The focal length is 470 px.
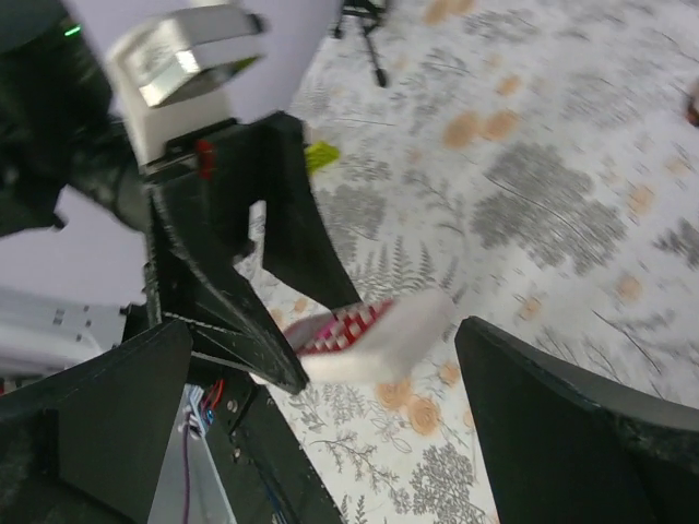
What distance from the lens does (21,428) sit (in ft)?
0.21

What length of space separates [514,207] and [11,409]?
1.163ft

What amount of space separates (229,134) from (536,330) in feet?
0.77

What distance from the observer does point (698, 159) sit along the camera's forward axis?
287 millimetres

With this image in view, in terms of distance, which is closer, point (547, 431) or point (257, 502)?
point (547, 431)

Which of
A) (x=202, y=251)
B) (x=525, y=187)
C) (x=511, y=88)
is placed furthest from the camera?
(x=511, y=88)

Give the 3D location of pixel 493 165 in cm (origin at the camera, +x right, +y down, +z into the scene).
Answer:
(11.9, -8.0, 39.9)

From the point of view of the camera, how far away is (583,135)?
347 millimetres

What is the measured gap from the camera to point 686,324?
26.4 cm

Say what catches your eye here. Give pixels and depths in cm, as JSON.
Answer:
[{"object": "remote", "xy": [382, 328], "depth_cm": 21.1}, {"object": "yellow-green marker", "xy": [322, 156], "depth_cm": 58.2}]

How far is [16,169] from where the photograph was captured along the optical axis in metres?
0.24

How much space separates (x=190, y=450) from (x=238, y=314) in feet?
1.56

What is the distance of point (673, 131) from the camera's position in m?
0.30

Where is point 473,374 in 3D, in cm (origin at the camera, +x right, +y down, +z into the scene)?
(3.5, 3.2, 13.5)

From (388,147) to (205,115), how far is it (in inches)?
12.44

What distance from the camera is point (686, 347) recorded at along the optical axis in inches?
10.25

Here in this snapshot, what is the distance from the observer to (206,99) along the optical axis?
0.22 meters

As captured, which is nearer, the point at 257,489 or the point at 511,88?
the point at 511,88
